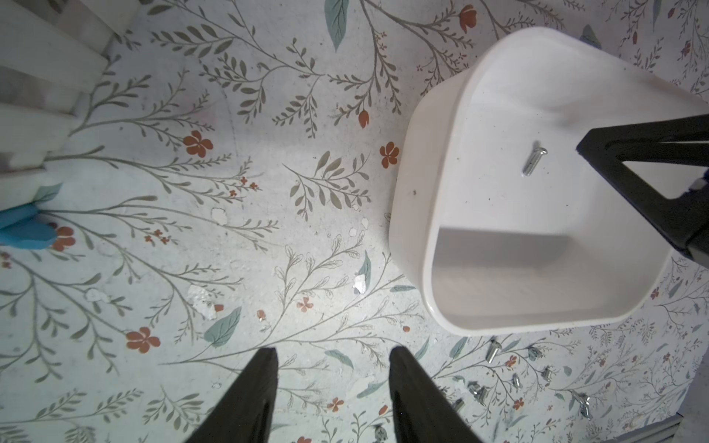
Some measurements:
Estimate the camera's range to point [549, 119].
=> 20.4 centimeters
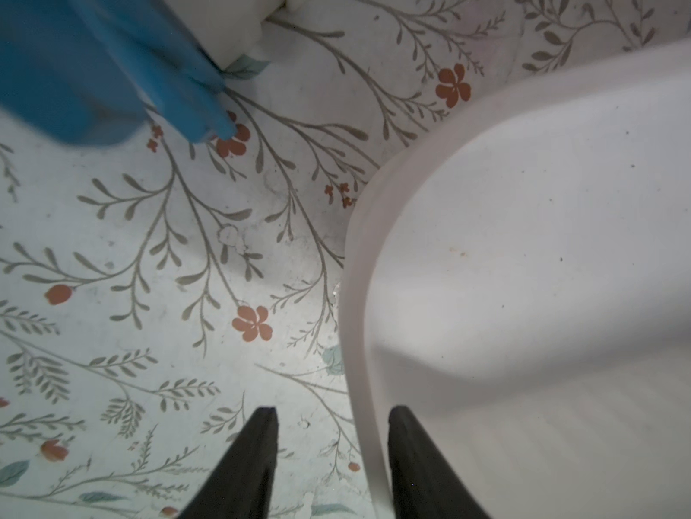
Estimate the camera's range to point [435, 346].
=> 14.2 centimeters
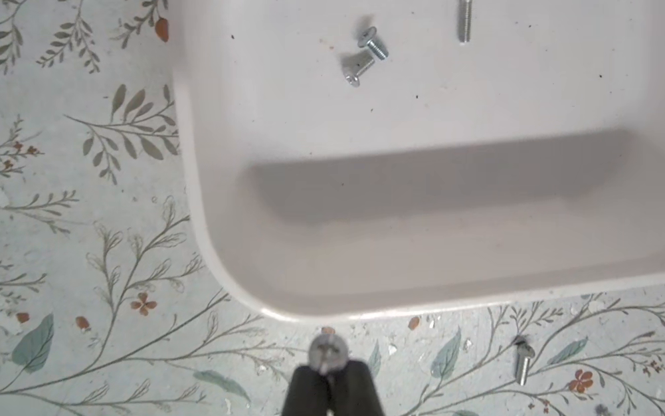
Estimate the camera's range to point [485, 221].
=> 24.4 centimeters
